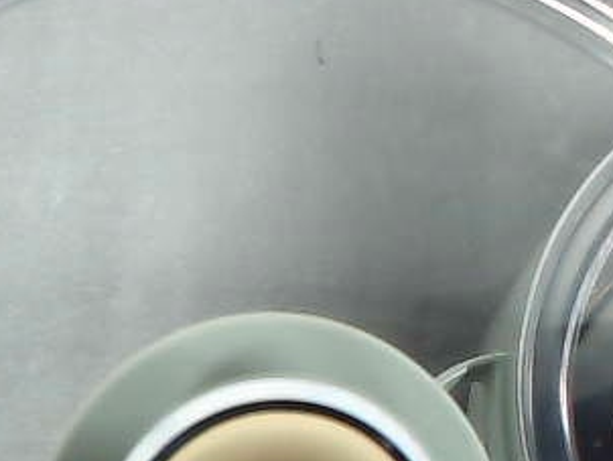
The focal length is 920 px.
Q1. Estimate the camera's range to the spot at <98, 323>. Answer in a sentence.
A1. The z-distance from the camera to the spot at <98, 323> is 45.2 centimetres.

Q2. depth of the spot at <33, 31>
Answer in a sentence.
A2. In this image, the depth of the spot at <33, 31> is roughly 52.5 centimetres.

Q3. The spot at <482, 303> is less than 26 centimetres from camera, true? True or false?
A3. False

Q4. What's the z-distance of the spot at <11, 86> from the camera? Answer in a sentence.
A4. Measured from the camera, the spot at <11, 86> is 51.2 centimetres away.

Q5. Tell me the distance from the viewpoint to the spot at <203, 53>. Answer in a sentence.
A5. In this image, the depth of the spot at <203, 53> is roughly 51.0 centimetres.

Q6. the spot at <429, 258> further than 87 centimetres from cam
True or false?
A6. False

